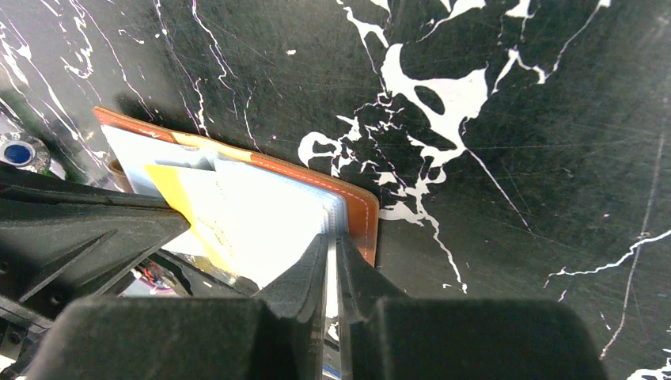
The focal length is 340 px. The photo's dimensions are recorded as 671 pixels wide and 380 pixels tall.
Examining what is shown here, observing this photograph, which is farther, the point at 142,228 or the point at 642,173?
the point at 142,228

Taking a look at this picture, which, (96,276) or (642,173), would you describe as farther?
(96,276)

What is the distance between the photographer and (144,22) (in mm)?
123

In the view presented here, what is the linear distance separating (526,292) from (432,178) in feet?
0.192

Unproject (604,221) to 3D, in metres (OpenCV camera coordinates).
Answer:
(0.071, 0.007, 0.090)

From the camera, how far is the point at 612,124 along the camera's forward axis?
0.240ft

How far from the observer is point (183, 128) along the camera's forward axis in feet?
0.530

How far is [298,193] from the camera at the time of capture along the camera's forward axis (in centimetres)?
13.7

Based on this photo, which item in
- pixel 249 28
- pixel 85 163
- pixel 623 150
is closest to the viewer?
pixel 623 150

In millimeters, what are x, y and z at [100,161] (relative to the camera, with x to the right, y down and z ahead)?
(-173, -24, 250)

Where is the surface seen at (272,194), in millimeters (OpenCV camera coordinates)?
(-27, 0, 145)

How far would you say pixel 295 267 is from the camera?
100 millimetres

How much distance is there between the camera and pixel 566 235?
99 mm

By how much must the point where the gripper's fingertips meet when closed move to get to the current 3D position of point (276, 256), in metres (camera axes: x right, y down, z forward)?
(-0.029, 0.013, 0.027)

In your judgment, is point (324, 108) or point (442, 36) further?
point (324, 108)

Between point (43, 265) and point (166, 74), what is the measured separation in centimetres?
11.5

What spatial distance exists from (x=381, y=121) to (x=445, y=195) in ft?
0.105

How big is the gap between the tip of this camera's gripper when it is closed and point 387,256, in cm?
2.6

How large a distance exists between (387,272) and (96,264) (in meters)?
0.151

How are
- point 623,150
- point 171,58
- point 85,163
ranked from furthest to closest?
point 85,163 → point 171,58 → point 623,150

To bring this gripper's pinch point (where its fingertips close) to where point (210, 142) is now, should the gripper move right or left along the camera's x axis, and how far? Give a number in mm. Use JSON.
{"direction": "left", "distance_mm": 54}

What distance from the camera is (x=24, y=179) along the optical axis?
0.163m

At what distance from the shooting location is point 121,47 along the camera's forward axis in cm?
14.1

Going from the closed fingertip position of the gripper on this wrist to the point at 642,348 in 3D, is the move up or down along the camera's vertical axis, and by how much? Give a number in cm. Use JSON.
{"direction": "down", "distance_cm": 3.4}

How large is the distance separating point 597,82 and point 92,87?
0.213 meters

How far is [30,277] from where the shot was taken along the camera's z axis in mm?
162

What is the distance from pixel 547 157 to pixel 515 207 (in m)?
0.020
